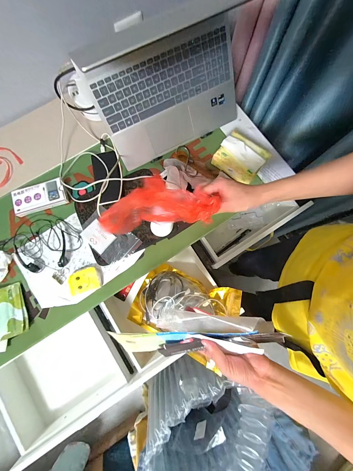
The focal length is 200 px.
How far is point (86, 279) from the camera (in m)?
0.491
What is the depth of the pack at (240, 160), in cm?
53.0
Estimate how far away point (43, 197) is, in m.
0.527
